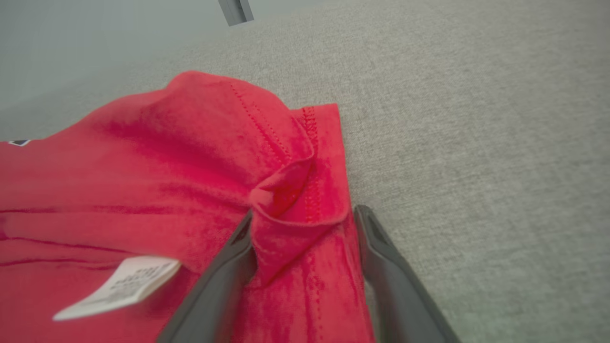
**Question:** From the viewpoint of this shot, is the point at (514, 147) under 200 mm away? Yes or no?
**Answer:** yes

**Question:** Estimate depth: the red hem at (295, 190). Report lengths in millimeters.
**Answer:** 99

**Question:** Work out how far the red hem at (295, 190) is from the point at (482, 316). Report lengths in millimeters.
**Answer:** 75

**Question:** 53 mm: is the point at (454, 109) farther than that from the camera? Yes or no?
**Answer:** yes

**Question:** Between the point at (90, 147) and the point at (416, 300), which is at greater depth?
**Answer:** point at (90, 147)

